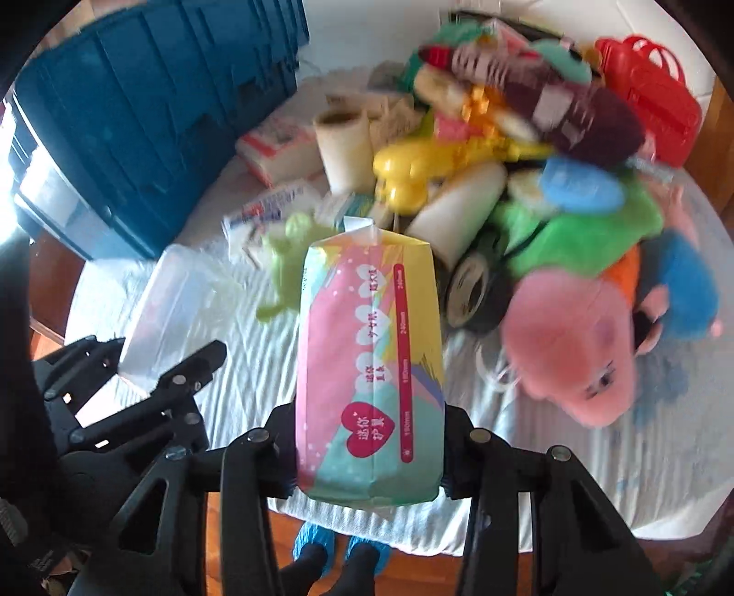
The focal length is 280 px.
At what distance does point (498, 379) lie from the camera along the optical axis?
0.580 ft

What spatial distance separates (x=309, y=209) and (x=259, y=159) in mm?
94

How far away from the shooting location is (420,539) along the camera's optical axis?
13.6cm

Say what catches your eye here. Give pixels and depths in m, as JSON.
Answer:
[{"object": "pink plush", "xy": [569, 349], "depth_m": 0.120}]

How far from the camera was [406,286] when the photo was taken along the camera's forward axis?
8.8 cm

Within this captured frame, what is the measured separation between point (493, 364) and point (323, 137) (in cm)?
21.3

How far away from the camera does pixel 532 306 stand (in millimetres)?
140

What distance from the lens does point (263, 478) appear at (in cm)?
6.5

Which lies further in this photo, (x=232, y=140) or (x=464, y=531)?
(x=232, y=140)

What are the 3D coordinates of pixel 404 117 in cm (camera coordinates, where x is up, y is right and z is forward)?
(19.2, 3.7, 23.1)

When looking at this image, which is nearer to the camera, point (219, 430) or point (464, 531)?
point (464, 531)

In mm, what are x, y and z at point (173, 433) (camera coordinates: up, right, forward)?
(-50, -79, 87)

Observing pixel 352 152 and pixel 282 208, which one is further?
pixel 282 208

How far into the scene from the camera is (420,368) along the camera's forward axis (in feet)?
0.267

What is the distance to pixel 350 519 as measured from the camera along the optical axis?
0.148 metres

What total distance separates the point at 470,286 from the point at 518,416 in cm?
10.2

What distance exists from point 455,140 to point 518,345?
17.0cm

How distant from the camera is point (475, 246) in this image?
20.4 cm
